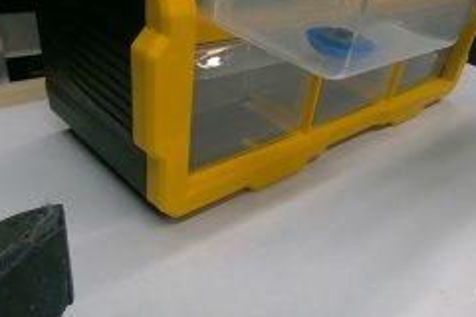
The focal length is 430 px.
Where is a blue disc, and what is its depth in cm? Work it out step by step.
Pixel: (334, 40)
Opposite edges: (309, 39), (374, 48)
Size in pixels = sqrt((374 - 309)^2 + (48 - 39)^2) = 66 px
True size ≈ 2.7 cm
Depth = focal length * true size / size in pixels = 430 * 2.7 / 66 = 17.6 cm
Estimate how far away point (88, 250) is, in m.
0.24
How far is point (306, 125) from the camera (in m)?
0.32
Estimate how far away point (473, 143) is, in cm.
40.4
